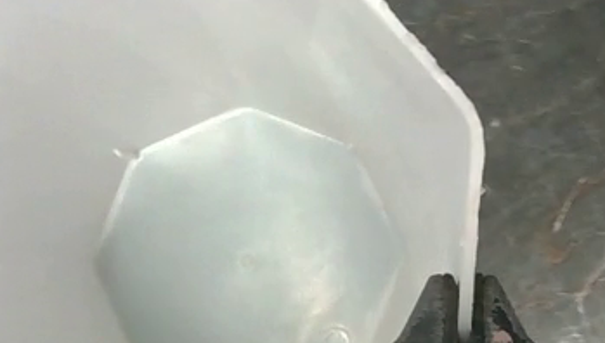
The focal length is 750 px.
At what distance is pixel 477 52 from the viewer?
1.281 feet

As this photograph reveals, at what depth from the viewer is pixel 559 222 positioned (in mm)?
383

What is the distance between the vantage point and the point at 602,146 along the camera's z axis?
1.248ft

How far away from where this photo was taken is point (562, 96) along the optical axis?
0.384 m

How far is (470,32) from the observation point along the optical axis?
39.1cm

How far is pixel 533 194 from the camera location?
1.264ft

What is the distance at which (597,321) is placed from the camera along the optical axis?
1.246 ft

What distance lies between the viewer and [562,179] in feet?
1.257

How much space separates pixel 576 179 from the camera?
0.382 meters
